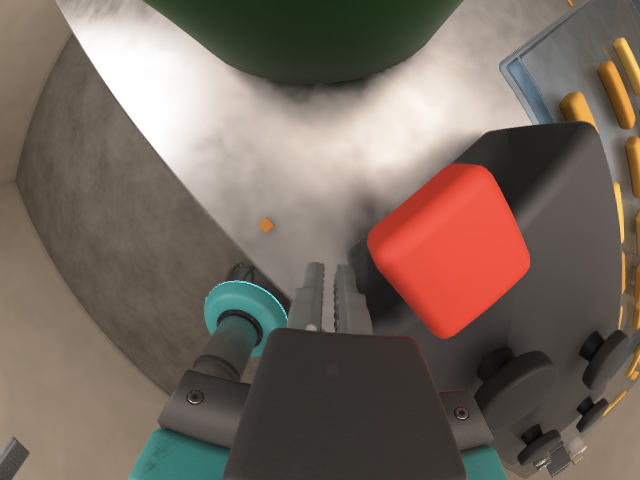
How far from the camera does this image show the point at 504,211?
0.258 ft

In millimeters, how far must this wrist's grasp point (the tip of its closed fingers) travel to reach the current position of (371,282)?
45

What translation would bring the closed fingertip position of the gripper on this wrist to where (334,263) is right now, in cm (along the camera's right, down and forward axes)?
(1.3, 0.7, 15.7)

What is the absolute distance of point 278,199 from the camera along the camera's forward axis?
11.92 inches

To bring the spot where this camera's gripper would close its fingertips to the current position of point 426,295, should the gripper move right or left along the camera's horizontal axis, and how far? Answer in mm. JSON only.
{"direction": "right", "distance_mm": 35}

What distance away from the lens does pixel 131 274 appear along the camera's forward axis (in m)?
1.34

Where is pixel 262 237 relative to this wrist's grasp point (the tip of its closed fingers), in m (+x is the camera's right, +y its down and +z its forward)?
(-0.080, -0.027, 0.151)

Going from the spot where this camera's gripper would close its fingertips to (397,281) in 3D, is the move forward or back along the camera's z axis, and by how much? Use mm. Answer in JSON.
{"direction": "back", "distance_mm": 77}

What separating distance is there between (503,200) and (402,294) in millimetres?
55

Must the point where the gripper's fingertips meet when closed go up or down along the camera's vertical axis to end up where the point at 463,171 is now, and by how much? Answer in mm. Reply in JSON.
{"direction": "up", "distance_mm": 49}

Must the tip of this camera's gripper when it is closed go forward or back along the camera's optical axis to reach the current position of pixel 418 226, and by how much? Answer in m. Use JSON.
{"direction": "back", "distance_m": 0.083}

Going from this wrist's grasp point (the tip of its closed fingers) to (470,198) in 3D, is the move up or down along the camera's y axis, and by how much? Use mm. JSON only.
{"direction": "up", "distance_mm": 38}

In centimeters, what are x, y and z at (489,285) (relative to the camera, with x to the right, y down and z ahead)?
(7.1, 1.9, 8.7)

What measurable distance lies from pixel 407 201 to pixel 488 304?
0.06 m

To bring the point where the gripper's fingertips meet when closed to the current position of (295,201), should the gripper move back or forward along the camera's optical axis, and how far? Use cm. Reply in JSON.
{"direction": "forward", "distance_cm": 13.6}

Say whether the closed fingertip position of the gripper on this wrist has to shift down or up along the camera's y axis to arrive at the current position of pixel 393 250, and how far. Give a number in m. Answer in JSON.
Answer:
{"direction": "up", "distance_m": 0.020}

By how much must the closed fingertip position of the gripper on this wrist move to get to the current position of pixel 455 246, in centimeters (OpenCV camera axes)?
(4.4, -2.1, -8.4)

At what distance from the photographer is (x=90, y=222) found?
1.25 m

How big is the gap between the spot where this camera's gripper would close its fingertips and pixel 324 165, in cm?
16.5
